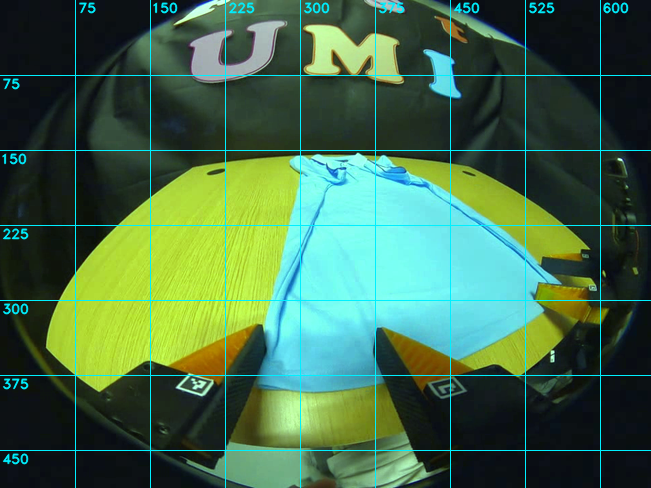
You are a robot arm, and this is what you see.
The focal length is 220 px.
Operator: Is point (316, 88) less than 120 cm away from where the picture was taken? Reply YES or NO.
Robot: YES.
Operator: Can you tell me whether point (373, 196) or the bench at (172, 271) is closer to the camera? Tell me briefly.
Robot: Pretty sure it's the bench at (172, 271).
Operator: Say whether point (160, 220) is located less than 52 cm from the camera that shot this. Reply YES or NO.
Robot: YES.
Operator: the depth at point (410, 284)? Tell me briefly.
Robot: It's roughly 19.6 cm from the lens.
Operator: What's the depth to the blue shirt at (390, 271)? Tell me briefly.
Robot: Roughly 21.0 cm.
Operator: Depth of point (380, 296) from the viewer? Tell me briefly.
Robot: Estimated at 18.5 cm.
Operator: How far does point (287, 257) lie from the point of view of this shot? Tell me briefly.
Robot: It's 22.5 cm away.
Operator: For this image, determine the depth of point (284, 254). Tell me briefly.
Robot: Looks like 23.0 cm.
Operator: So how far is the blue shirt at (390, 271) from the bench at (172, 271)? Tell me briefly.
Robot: That's roughly 23.9 cm.
